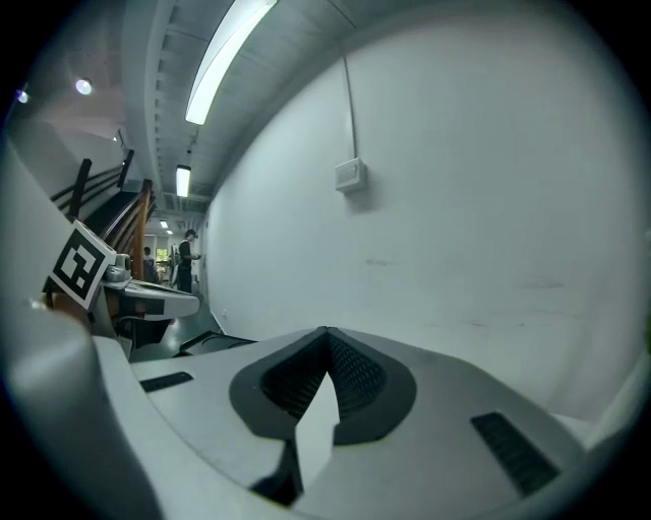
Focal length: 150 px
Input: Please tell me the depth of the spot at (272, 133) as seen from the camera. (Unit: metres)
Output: About 0.950 metres from the camera.
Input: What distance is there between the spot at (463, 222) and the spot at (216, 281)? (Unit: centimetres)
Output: About 268.8 centimetres, straight-line.
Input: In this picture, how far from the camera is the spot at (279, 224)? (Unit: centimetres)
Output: The camera is 78.2 centimetres from the spot at (279, 224).
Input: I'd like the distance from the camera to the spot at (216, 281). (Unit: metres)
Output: That's 2.024 metres.
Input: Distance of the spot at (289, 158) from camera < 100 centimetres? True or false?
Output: true
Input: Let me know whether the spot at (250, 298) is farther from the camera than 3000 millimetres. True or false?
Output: false
